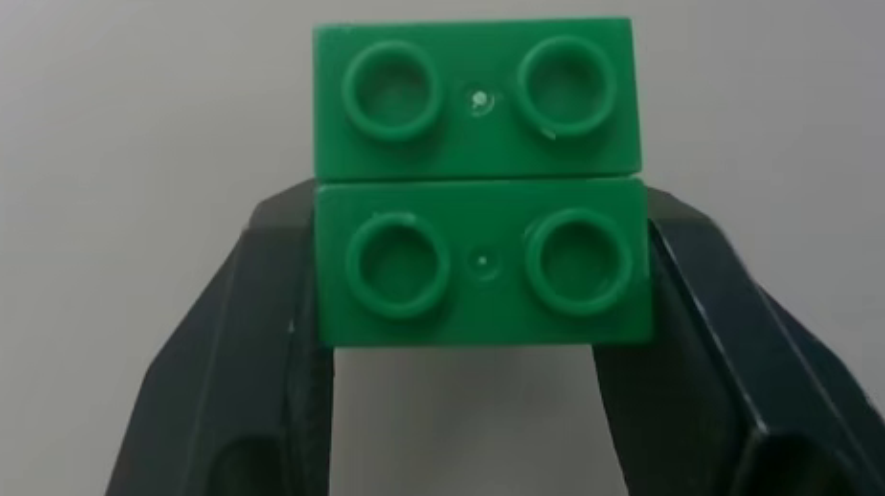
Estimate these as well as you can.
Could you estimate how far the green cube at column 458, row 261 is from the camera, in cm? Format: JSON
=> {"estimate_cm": 7.6}
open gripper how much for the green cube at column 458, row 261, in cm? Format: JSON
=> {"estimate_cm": 1.6}
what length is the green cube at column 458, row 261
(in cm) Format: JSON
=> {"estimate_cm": 3.3}
